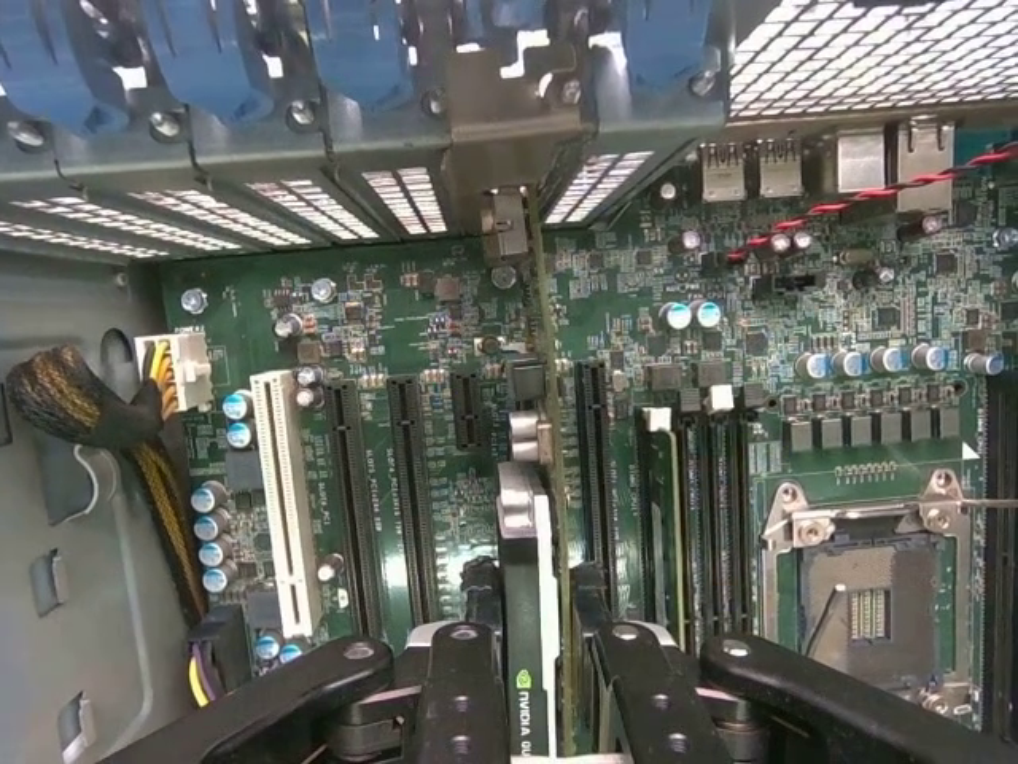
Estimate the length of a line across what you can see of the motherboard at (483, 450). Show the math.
Actual size ≈ 27.4 cm
Edges: (188, 450), (983, 450)
Size in pixels = 983 - 188 = 795 px
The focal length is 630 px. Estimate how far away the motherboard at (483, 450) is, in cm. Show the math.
Depth = focal length * actual size / size in pixels = 630 * 27.4 / 795 = 21.7 cm
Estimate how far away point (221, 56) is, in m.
0.079
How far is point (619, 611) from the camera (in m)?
0.216
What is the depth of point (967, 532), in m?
0.221
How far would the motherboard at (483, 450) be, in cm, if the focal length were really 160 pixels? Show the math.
Depth = focal length * actual size / size in pixels = 160 * 27.4 / 795 = 5.5 cm
